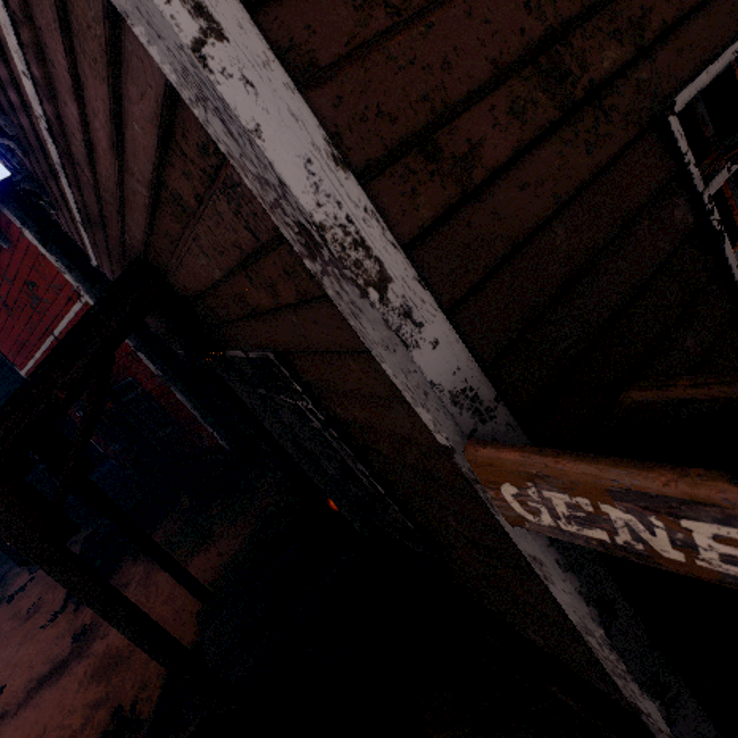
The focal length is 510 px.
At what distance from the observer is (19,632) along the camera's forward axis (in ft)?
41.7

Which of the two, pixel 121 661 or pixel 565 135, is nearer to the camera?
pixel 565 135

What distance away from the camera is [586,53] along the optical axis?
1618 millimetres

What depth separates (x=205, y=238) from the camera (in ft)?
6.89

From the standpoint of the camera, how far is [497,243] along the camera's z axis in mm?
1487

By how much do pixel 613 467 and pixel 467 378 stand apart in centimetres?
61

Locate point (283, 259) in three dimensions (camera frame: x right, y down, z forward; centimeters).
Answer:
(-26, -34, 162)

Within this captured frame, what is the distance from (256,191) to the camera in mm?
1329

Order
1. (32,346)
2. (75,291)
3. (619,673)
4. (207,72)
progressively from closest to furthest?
(207,72) → (619,673) → (75,291) → (32,346)

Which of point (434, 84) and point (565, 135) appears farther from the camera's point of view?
point (565, 135)

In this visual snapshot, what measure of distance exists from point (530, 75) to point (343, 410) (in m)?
1.52

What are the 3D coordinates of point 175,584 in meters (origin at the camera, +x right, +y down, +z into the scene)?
(-3.27, 3.69, 8.85)

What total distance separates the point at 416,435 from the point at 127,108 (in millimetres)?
1478

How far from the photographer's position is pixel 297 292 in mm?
1702

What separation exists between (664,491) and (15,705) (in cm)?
1262

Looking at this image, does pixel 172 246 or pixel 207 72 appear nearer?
pixel 207 72

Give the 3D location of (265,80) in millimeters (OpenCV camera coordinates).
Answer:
(-229, -654, 1173)

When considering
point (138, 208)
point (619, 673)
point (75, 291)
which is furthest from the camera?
point (75, 291)

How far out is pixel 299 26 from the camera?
1.24 metres

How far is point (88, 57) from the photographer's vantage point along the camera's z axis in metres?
1.69

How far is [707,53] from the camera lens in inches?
73.6

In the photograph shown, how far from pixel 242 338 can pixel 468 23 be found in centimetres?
213

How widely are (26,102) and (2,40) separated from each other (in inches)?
28.0
